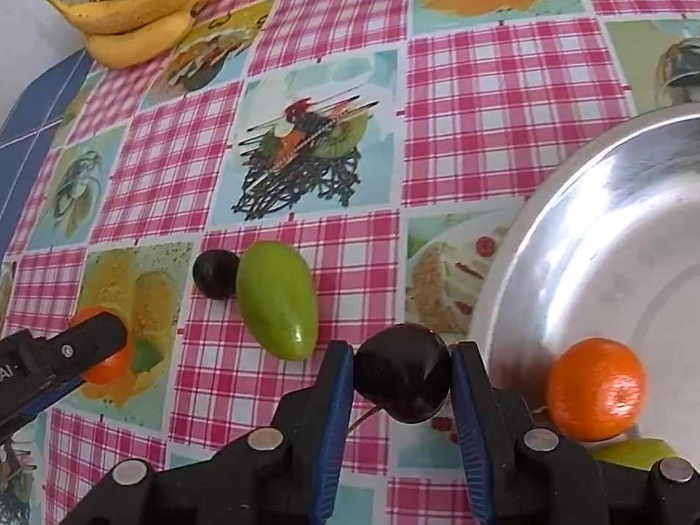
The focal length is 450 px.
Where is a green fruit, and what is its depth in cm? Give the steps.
Pixel: (275, 288)
Endpoints: (277, 241), (277, 356)
Size in the image = 356 − 241 = 115 px
Real size ≈ 5.1 cm
Depth = focal length × real size / size in the image = 450 × 5.1 / 115 = 20.0 cm
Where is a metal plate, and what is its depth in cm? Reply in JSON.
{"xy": [656, 241], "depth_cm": 17.5}
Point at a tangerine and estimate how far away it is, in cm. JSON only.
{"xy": [595, 391], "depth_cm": 13.3}
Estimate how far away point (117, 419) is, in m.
0.214
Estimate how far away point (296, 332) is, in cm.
18.3
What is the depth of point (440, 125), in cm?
23.8
